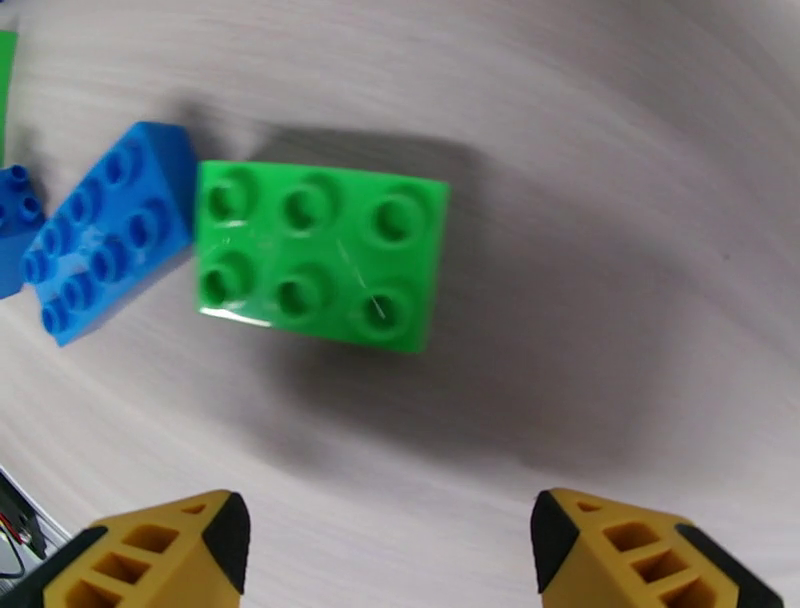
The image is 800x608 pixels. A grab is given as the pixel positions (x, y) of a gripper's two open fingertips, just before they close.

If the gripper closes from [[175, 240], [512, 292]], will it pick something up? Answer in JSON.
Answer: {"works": false, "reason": "blocked"}

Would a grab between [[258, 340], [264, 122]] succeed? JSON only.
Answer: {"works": true}

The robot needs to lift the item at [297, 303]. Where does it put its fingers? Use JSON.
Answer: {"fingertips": [[316, 361], [341, 115]]}

